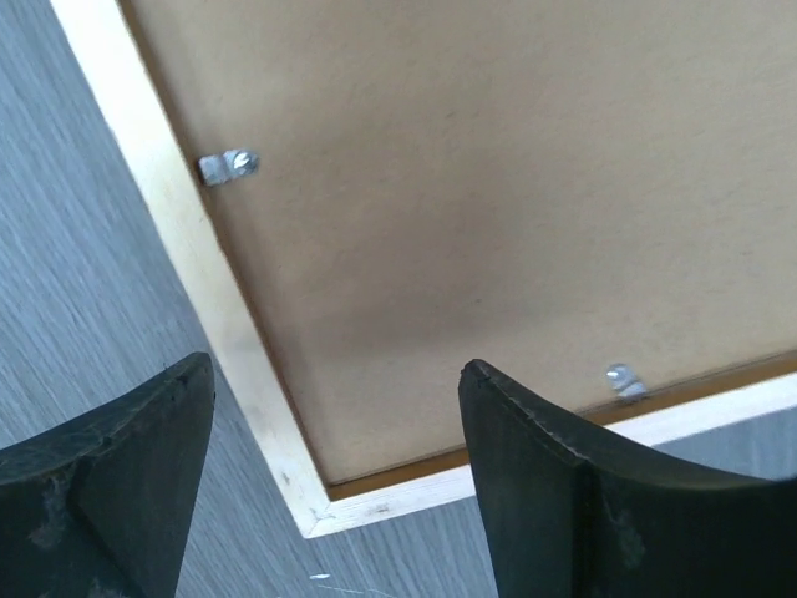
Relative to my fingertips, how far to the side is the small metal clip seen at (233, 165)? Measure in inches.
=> About 1.1 inches to the left, I think.
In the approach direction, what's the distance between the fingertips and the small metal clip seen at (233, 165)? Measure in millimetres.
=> Around 47 millimetres to go.
